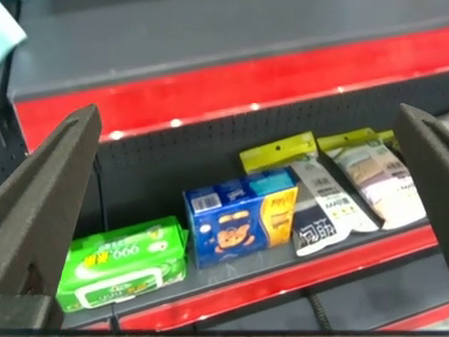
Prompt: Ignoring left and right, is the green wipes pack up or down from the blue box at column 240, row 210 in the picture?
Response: Down

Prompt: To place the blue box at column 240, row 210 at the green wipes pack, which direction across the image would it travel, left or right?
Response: Left

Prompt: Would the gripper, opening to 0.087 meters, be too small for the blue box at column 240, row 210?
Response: Yes

